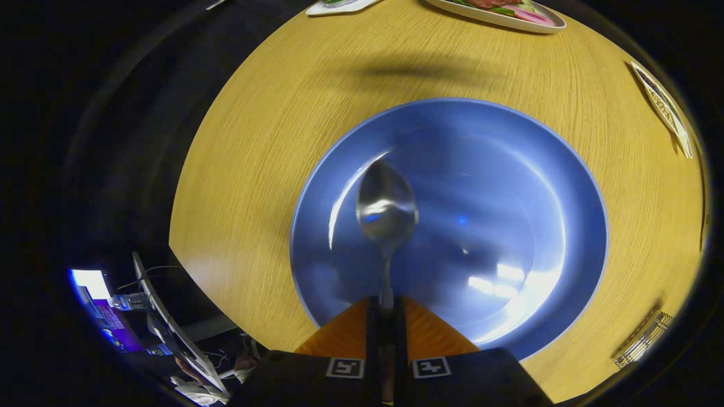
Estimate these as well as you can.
<question>Please report the distance between the lens and the round wooden table near x=274, y=129. (Unit: centimeters) Leave out the unit.</question>
<answer>20.3</answer>
<question>whats closer to the camera pixel x=315, y=178 or pixel x=441, y=335</question>
<answer>pixel x=441, y=335</answer>
<question>Of the two, pixel x=475, y=83 and the blue plate near x=533, y=184, which is closest to the camera?</question>
<answer>blue plate near x=533, y=184</answer>
<question>Camera-to-pixel x=409, y=311 range (centimeters)? Leave out the unit.</question>
<answer>11.0</answer>
<question>Let me know the depth of pixel x=279, y=316. (Unit: centimeters) Leave out the unit.</question>
<answer>18.4</answer>
<question>Judging from the image, how far is the blue plate near x=533, y=184 from pixel x=556, y=225 (centimeters)? Leave out the unit.</question>
<answer>3.6</answer>
